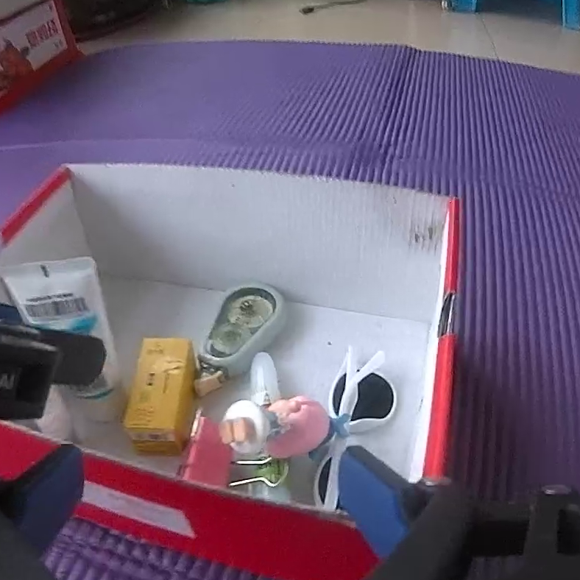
To make the centring error on the white tube seen at (57, 296) worse, should the camera be rotated right or left? Return JSON.
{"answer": "right"}

Which border of the frame, left or right, lies nearest the white tube seen at (57, 296)? Return JSON.
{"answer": "left"}

Which appears later when sweeping across the photo from right to left, the pink doll seen at (278, 417) or the yellow packet seen at (160, 395)? Return JSON.
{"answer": "the yellow packet"}

Sliding the pink doll seen at (278, 417) away from the yellow packet seen at (160, 395)? Push it left or right, as the camera sees it? Return JSON.
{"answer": "right"}

